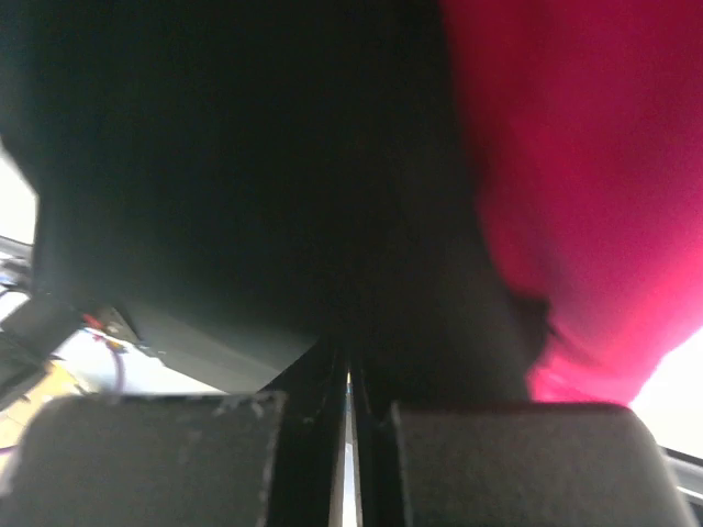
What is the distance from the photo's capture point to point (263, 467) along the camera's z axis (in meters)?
0.031

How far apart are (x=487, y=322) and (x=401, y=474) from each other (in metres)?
0.112

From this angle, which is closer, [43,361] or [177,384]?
[43,361]

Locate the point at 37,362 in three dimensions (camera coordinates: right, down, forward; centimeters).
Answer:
(-32.3, 9.6, 43.5)

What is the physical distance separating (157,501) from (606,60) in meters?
0.102

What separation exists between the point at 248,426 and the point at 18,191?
1.351 feet

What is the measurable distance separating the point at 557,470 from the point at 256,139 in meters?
0.122

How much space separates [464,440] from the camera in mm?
32

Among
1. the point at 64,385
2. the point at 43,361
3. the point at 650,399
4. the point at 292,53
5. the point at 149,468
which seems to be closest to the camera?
the point at 149,468

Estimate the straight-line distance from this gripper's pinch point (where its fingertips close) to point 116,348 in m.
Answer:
0.491

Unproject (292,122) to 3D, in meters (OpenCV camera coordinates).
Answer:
(-0.017, -0.042, 0.123)

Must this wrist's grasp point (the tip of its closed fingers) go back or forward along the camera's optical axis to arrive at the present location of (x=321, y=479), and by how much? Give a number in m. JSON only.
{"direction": "back", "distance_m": 0.094}

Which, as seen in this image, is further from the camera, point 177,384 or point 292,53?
point 177,384

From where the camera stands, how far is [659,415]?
0.687ft

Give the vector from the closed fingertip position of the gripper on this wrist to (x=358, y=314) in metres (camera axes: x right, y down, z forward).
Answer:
(0.003, -0.002, 0.000)

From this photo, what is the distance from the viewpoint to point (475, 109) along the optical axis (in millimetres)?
103

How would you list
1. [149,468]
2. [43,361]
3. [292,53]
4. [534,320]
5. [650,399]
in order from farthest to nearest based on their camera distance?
[43,361] > [650,399] > [534,320] > [292,53] > [149,468]

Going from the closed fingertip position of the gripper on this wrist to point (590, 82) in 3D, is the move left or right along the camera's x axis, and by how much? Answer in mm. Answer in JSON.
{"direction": "right", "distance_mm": 51}

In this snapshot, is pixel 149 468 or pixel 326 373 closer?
pixel 149 468

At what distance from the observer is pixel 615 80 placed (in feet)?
0.281

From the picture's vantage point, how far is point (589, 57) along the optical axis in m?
0.085

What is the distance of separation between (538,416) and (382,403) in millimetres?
43

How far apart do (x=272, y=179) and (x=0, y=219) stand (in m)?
0.414

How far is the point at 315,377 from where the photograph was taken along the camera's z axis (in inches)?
3.50

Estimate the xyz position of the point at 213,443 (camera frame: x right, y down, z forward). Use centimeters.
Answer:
(-1.0, 1.3, 3.2)

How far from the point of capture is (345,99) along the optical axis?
0.114 m

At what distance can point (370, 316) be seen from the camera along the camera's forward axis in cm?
14.8
